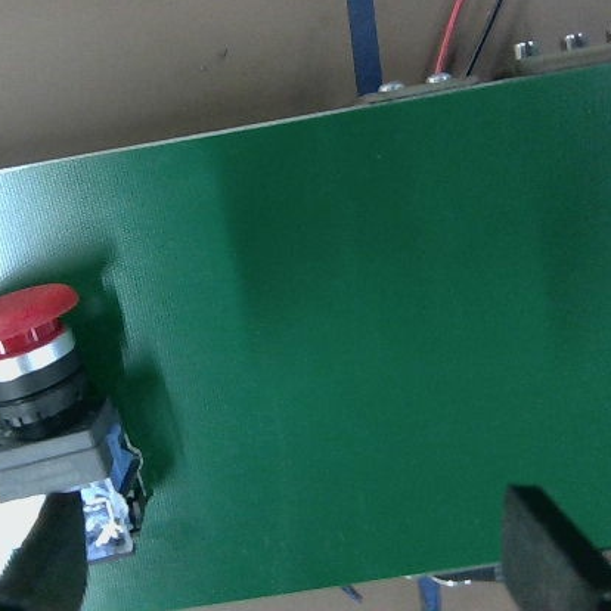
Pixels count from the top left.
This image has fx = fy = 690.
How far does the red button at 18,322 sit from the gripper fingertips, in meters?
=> That's about 0.086 m.
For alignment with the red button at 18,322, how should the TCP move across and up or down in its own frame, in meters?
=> It's 0.072 m to the left and 0.037 m up in the gripper's frame.
